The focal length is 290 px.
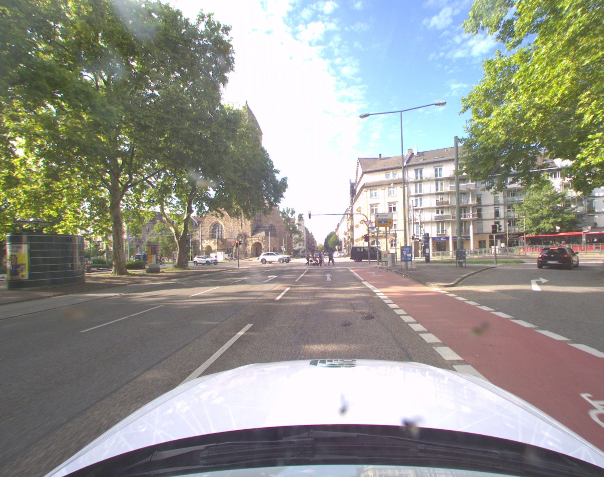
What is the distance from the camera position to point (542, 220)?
43271mm

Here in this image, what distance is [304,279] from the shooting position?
15.4 meters

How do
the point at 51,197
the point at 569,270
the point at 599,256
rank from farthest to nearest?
the point at 599,256
the point at 51,197
the point at 569,270

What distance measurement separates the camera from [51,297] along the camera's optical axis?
45.7ft

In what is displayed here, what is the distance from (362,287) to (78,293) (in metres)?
13.5

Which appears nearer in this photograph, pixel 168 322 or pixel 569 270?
pixel 168 322

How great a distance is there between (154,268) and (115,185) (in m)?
7.57

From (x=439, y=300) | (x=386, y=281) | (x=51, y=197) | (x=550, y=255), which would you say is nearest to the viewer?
(x=439, y=300)

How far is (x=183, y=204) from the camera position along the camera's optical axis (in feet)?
122

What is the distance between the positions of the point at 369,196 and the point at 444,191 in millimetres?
15214

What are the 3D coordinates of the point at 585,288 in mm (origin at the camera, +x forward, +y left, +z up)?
(8941, -9903, -1727)

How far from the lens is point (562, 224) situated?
4194 centimetres

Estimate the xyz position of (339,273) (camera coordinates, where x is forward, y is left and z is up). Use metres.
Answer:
(19.08, -2.61, -2.36)

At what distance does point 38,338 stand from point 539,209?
5900cm

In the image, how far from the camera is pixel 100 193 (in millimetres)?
25866

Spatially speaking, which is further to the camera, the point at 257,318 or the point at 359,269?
the point at 359,269

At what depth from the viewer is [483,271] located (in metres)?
15.7

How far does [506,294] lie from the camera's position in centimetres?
841

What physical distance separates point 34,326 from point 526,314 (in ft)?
37.9

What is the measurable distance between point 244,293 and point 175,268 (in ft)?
75.7

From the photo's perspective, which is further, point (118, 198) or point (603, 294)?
point (118, 198)

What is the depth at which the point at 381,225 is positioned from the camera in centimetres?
2347

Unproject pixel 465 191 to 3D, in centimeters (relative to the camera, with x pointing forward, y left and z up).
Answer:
(5308, -3205, 913)
